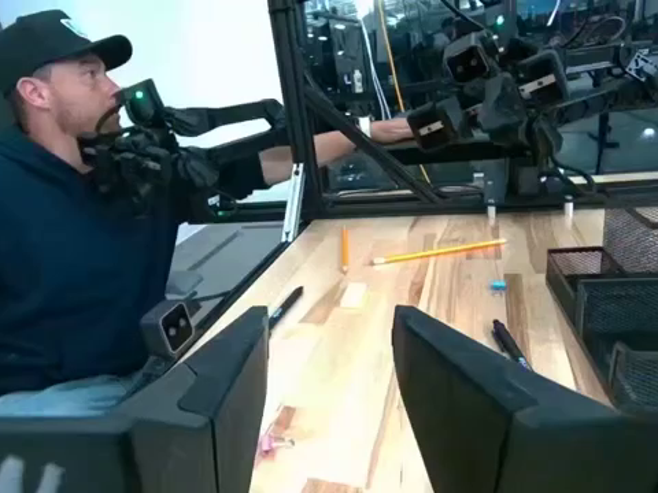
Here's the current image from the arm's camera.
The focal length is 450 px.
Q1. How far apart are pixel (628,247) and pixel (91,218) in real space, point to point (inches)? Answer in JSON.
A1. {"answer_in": 25.1}

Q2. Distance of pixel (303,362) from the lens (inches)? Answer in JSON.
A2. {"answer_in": 16.7}

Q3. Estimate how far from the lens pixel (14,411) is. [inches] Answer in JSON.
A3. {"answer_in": 20.8}

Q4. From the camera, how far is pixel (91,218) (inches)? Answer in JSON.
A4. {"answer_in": 23.8}

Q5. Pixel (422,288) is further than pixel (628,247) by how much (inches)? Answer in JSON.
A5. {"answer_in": 4.4}

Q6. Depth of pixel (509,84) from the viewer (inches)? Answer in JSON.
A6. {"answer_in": 21.2}

